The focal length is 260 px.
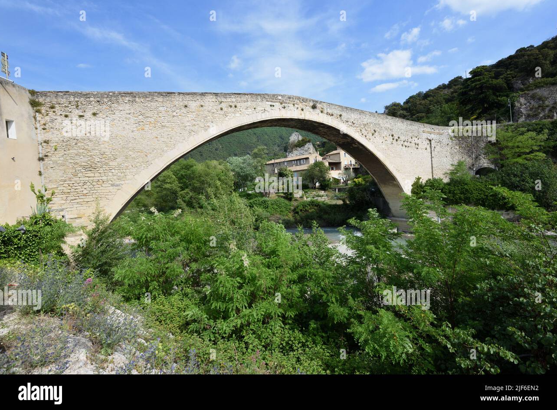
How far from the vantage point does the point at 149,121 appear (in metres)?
9.62

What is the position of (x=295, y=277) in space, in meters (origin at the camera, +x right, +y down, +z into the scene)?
(0.32, 1.33, 4.76)

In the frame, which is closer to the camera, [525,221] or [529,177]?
[525,221]

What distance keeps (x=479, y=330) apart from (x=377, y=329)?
46.7 inches

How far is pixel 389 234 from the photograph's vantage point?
4894 millimetres

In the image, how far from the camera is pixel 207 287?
5290 mm

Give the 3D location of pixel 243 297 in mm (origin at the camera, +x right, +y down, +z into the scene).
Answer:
(-599, 1572, 4380)

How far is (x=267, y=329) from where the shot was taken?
441 cm

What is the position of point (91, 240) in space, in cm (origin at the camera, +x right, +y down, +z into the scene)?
(-466, 89, 646)

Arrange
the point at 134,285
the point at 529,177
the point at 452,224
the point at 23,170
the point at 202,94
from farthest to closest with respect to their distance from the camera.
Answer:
the point at 529,177, the point at 202,94, the point at 23,170, the point at 134,285, the point at 452,224

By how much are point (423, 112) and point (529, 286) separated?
4696cm

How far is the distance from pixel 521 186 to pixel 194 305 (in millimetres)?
20582

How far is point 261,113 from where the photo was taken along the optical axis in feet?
38.7

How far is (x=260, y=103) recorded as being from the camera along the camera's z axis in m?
11.8

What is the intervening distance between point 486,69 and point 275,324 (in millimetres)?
39141

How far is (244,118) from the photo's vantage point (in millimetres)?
11420

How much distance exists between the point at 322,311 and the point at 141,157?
27.4 ft

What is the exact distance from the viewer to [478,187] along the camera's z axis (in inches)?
697

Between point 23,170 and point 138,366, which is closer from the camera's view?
point 138,366

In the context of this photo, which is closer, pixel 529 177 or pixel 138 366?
pixel 138 366

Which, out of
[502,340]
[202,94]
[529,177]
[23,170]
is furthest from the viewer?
[529,177]

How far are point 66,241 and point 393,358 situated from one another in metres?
9.44

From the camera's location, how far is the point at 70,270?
230 inches
